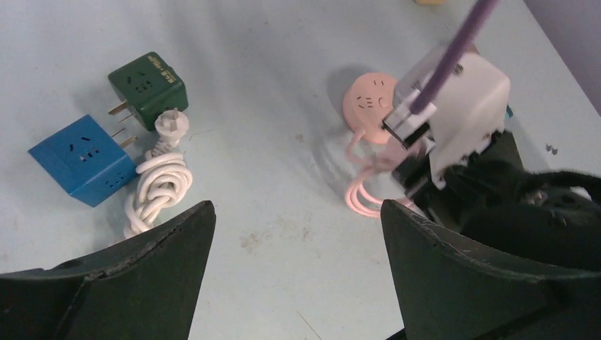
The along-axis distance from the fingertips to the plug near (147, 83) works out to 19.1 cm.
The side of the gripper that the plug near (147, 83) is on is the left.
